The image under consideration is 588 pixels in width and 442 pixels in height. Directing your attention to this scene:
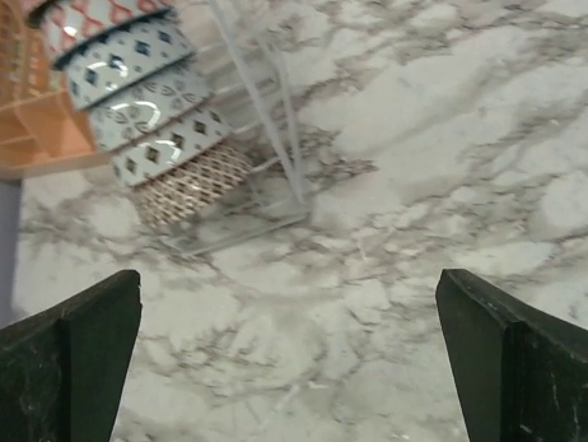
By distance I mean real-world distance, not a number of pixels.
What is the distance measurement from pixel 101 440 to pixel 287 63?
466 mm

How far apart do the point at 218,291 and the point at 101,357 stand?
0.42 metres

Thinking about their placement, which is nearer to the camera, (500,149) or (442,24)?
(500,149)

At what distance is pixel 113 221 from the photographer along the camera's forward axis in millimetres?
633

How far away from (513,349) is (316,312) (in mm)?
385

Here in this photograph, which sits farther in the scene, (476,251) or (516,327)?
(476,251)

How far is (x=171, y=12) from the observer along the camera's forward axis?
41.5cm

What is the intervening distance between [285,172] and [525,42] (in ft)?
0.80

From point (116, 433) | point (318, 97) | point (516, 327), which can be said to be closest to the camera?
point (516, 327)

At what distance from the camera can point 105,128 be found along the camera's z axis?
398 millimetres

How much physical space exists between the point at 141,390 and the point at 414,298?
33.6cm

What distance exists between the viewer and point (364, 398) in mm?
441

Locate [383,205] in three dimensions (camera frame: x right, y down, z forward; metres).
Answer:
(0.082, -0.014, 0.455)

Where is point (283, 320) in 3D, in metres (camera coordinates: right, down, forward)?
(-0.010, 0.097, 0.493)

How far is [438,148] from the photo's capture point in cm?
43.6

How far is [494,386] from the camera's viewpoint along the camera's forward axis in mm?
106

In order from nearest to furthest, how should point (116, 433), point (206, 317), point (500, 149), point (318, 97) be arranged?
point (500, 149) < point (318, 97) < point (206, 317) < point (116, 433)

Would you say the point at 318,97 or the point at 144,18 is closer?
the point at 144,18

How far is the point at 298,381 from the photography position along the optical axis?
476 mm

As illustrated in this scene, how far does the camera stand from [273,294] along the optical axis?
1.649ft

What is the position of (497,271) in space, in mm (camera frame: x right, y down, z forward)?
(164, 41, 398)

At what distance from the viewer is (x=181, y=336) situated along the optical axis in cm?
55.5

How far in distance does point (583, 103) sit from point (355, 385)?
0.30 m
